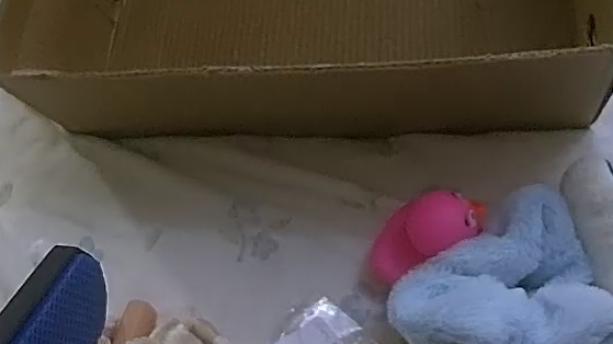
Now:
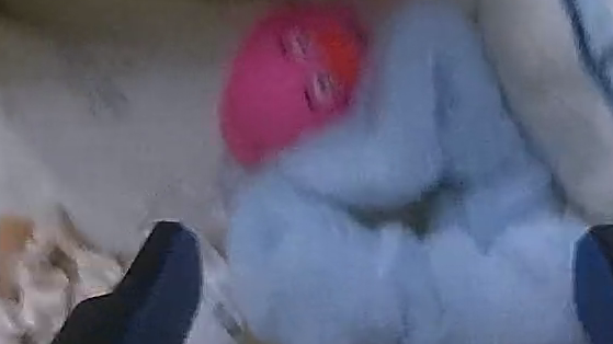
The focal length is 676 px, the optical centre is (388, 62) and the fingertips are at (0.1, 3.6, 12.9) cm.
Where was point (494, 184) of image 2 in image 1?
[565, 274]
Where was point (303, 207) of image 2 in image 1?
[455, 277]
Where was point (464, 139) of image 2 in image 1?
[553, 247]
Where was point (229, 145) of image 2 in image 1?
[388, 260]
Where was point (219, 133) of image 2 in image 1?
[362, 269]
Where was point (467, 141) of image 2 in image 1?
[555, 248]
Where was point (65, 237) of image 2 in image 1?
[199, 328]
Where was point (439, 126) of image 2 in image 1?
[542, 237]
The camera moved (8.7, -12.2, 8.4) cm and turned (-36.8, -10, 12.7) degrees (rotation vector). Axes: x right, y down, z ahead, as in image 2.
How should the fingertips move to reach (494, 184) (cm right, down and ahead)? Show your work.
Same point in image 1: (565, 274)
Lens distortion: noticeable, but triangulation still works here
With the camera's turn undone = (565, 274) rotated by (36.8, 10, -12.7) degrees = (705, -240)
Parallax in y = -240 - 184 = -424 px
Pixels from centre = -240 - 62 = -302 px
Depth = (focal length * move down - pixels from centre * move ahead) / parallax = (676 * (-12.2) - (-302) * 8.4) / (-424) = (-8247.2 - (-2536.8)) / (-424) = -5710.4 / (-424) = 13.5 cm
Right of the camera = (x - centre x) * depth / focal length = (494 - 388) * 13.5 / 676 = 2.1 cm
Down from the camera = (y - centre y) * depth / focal length = (184 - 62) * 13.5 / 676 = 2.4 cm
From the fingertips = (right, down, depth) - fingertips = (2.1, 2.4, 13.5) - (0.1, 3.6, 12.9) = (2.0, -1.2, 0.6) cm
Between the fingers? maybe
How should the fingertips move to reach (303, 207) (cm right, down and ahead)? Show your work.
Same point in image 1: (455, 277)
Lens distortion: small
With the camera's turn undone = (455, 277) rotated by (36.8, 10, -12.7) degrees = (580, -207)
Parallax in y = -207 - 207 = -414 px
Pixels from centre = -207 - 62 = -269 px
Depth = (focal length * move down - pixels from centre * move ahead) / parallax = (676 * (-12.2) - (-269) * 8.4) / (-414) = (-8247.2 - (-2259.6)) / (-414) = -5987.6 / (-414) = 14.5 cm
Right of the camera = (x - centre x) * depth / focal length = (303 - 388) * 14.5 / 676 = -1.8 cm
Down from the camera = (y - centre y) * depth / focal length = (207 - 62) * 14.5 / 676 = 3.1 cm
From the fingertips = (right, down, depth) - fingertips = (-1.8, 3.1, 14.5) - (0.1, 3.6, 12.9) = (-1.9, -0.5, 1.6) cm
Between the fingers? no
